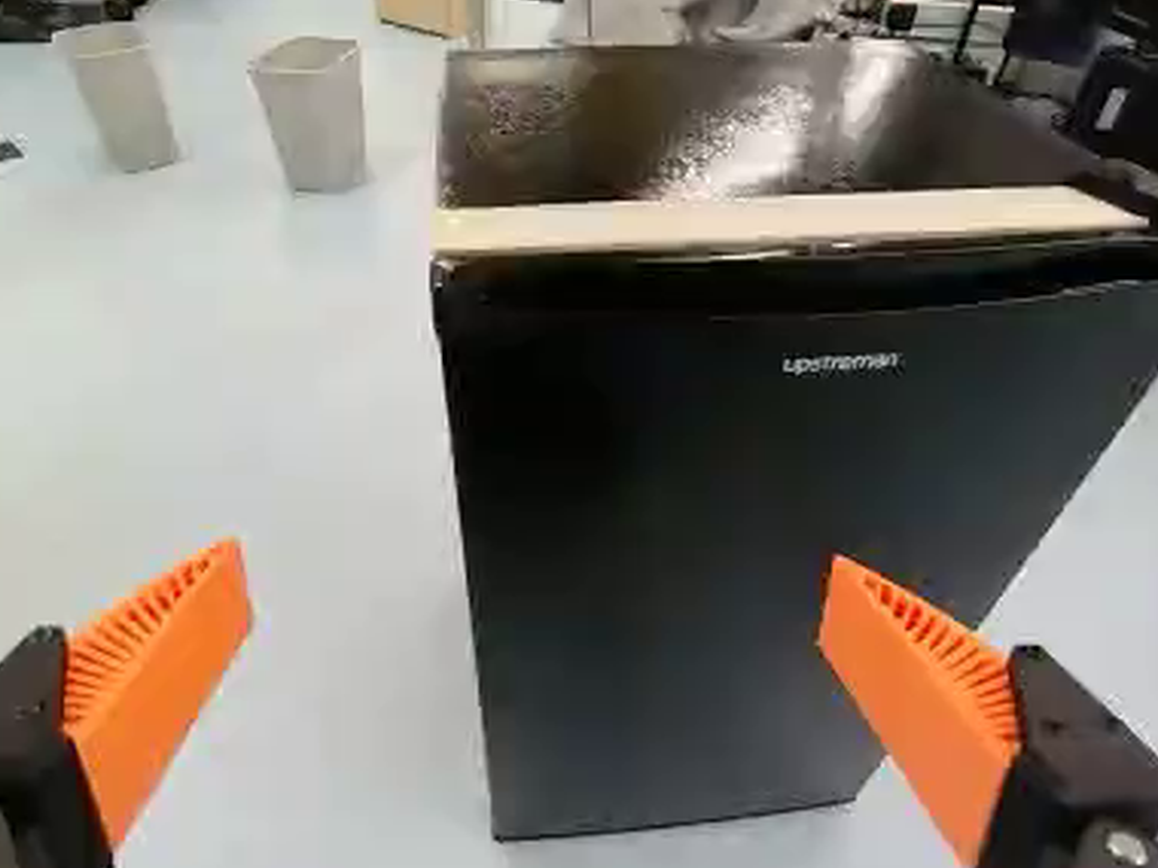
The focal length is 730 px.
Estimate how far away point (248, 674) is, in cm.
102.9
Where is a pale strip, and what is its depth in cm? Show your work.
Location: (790, 223)
Edge pixels: (433, 236), (1124, 210)
Size in the image = √((1124 - 433)² + (236 - 210)²) = 691 px
True size ≈ 42.2 cm
Depth = focal length × true size / size in the image = 730 × 42.2 / 691 = 44.6 cm
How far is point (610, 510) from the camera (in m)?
0.500
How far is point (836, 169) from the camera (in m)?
0.490
